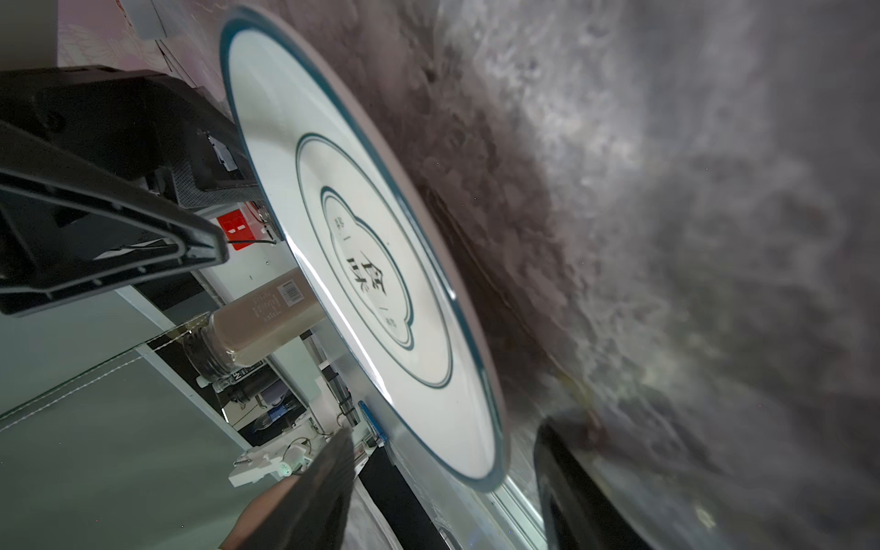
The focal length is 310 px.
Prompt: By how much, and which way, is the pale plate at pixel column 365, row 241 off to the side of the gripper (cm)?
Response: 2.7 cm left

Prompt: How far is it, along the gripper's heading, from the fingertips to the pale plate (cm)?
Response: 3.7 cm

